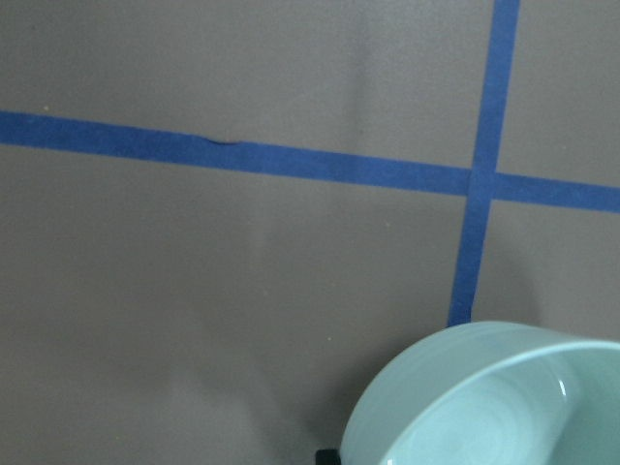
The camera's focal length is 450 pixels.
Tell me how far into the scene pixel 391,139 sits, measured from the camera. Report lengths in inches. ~6 inches
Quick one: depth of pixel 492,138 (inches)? ~6 inches
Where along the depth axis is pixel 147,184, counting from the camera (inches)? ~6 inches
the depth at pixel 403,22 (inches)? ~6 inches
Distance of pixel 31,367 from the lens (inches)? ~6 inches
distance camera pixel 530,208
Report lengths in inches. ~7 inches
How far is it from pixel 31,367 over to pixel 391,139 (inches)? ~6 inches
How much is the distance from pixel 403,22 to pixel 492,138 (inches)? ~2 inches
